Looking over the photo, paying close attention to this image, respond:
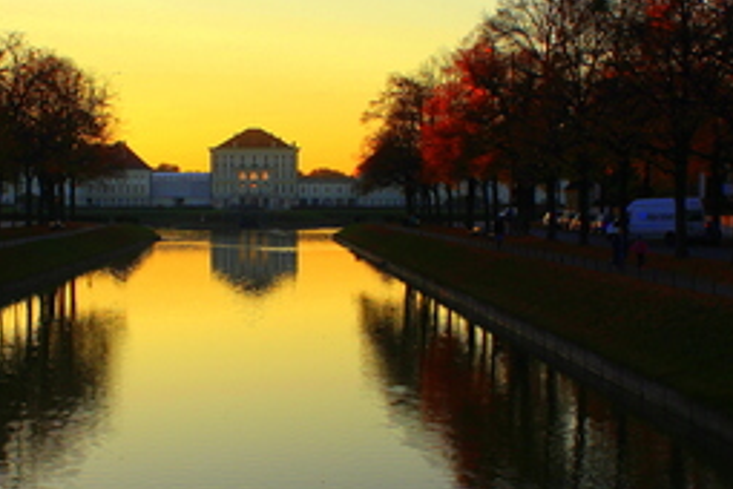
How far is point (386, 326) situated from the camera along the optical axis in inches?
1680

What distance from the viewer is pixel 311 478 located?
1901cm

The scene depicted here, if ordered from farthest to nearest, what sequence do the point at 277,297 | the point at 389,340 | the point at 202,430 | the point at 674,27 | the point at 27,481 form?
1. the point at 277,297
2. the point at 674,27
3. the point at 389,340
4. the point at 202,430
5. the point at 27,481

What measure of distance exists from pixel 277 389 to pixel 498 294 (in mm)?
20387

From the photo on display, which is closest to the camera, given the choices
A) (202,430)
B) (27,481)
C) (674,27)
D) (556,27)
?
(27,481)

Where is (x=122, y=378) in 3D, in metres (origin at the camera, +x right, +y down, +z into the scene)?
(-4.96, 2.72, 29.39)

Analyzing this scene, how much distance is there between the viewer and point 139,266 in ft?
256

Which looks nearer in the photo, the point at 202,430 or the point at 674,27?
the point at 202,430

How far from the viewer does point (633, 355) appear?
99.4 feet

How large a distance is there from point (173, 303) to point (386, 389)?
22.9 m

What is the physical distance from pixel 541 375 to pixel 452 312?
1792 cm

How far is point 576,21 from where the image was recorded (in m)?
61.9

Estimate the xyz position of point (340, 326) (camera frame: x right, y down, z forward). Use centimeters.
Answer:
(-76, 238, 4232)

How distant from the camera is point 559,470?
66.0 ft

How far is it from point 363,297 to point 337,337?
15967 millimetres

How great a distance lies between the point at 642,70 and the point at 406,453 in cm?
2920

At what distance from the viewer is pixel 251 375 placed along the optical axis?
30.4m

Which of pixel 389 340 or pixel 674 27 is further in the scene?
pixel 674 27

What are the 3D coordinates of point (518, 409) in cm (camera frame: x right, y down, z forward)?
(268, 292, 2601)

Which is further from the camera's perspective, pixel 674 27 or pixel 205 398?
pixel 674 27

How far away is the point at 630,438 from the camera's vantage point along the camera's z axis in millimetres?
23113

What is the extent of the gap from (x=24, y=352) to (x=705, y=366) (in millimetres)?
16029

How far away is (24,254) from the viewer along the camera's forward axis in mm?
65164
